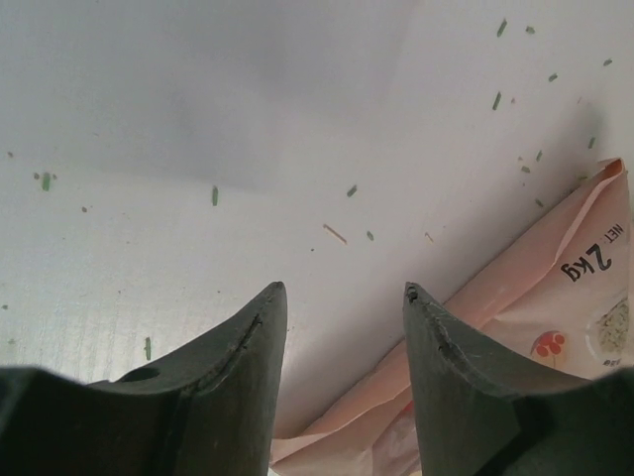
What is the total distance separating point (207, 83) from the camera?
153 millimetres

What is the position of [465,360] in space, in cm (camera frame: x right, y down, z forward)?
(2.8, 2.3, 7.8)

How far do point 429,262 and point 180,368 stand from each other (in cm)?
17.3

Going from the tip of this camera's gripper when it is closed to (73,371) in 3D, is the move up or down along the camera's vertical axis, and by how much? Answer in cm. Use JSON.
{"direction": "down", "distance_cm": 3.4}

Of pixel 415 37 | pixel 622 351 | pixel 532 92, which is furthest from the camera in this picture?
pixel 622 351

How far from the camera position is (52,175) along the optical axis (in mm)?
145

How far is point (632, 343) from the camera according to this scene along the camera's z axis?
250 millimetres

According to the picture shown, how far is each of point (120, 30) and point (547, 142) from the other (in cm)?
21.3

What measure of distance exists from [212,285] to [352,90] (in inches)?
3.92

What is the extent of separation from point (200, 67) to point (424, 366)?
0.399ft

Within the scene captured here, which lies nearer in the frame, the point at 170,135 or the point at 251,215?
the point at 170,135

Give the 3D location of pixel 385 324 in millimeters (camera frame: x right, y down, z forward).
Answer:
(38, 48, 232)

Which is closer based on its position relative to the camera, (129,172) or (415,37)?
(129,172)

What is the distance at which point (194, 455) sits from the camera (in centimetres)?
6.3

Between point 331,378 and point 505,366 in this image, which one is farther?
point 331,378

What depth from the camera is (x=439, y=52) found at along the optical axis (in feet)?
0.600

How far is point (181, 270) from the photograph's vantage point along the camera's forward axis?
0.574 feet

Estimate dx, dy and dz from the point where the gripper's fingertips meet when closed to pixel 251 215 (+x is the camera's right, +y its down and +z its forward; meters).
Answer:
(-0.037, -0.028, 0.029)

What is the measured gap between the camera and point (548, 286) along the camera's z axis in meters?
0.227

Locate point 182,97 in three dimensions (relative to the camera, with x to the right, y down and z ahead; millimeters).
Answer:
(-46, -49, 151)

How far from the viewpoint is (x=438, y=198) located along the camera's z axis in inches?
8.41

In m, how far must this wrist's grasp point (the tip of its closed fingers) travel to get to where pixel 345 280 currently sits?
0.061

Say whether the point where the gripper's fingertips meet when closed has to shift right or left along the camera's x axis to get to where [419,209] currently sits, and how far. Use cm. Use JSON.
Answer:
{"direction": "right", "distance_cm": 4.2}

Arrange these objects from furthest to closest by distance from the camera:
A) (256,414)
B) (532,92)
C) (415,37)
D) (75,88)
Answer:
(532,92) → (415,37) → (75,88) → (256,414)

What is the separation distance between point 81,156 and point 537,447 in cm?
15.2

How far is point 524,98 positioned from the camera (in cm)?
21.2

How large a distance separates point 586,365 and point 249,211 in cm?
20.7
